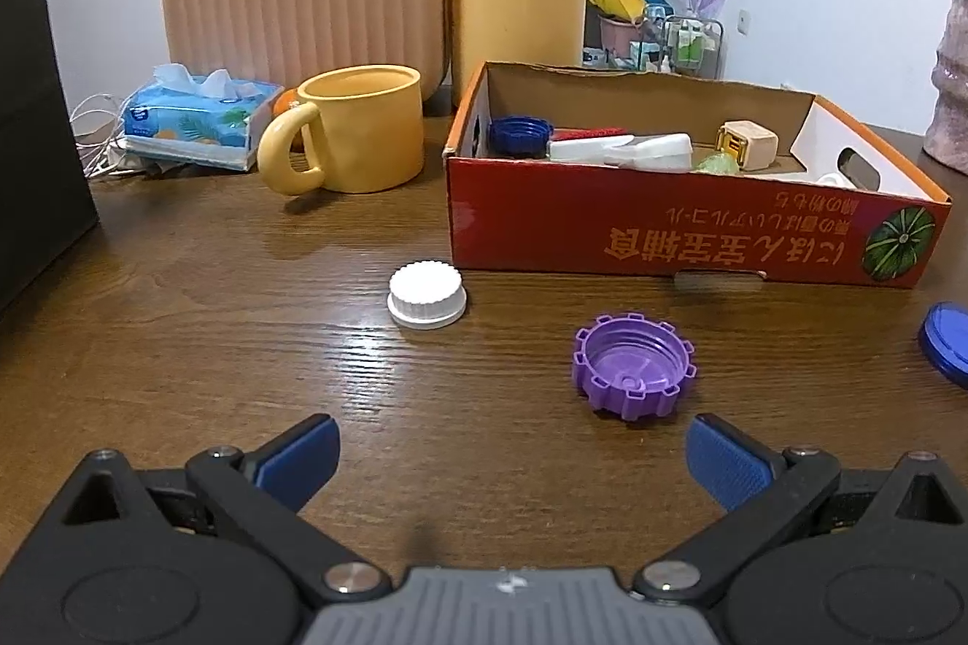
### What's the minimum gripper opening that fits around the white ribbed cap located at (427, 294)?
around 0.041 m

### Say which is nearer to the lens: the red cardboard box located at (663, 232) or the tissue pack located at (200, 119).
the red cardboard box

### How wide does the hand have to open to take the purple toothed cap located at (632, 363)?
around 0.053 m

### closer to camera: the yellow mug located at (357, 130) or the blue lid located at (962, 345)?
the blue lid

